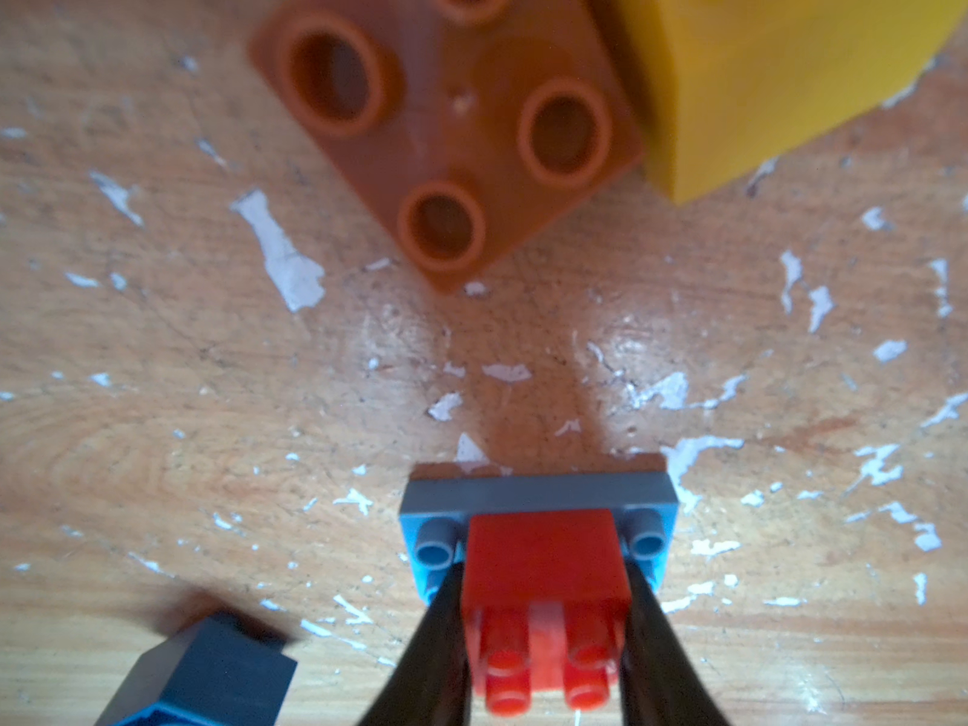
The fingertips would draw level with the light blue flat plate seen at (537, 497) after a forward move of 0.7cm.
The lateral correction needed for the dark blue brick seen at (204, 672) is to the left.
The TCP reaches the red square brick seen at (546, 578) after a tool-frame translation of 0.1cm to the right, 1.6cm up and 1.1cm back.
